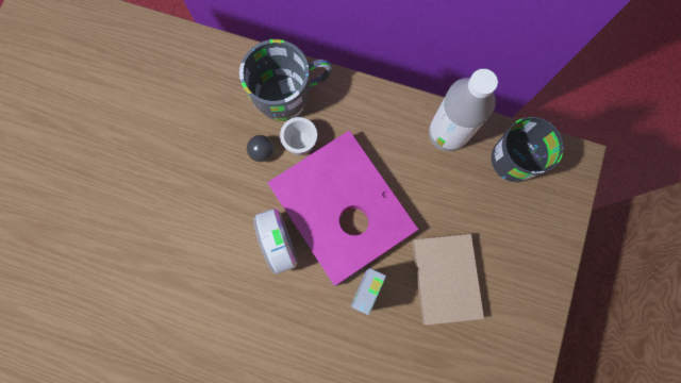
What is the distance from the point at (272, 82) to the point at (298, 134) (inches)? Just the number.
4
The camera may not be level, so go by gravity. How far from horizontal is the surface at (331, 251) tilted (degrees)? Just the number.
0
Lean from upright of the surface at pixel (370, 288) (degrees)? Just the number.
90
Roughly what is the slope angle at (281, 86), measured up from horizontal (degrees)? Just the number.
0
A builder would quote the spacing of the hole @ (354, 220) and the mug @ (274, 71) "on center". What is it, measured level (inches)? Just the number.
9
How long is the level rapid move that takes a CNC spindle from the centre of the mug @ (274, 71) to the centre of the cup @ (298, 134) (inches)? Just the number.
3
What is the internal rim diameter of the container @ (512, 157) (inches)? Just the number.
3
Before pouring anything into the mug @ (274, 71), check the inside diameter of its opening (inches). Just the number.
3
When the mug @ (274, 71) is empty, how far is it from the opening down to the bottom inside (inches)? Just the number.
3
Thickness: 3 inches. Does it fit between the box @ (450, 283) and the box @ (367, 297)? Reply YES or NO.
NO
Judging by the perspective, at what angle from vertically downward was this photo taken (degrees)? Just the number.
11
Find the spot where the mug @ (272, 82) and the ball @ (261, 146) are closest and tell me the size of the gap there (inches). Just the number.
1
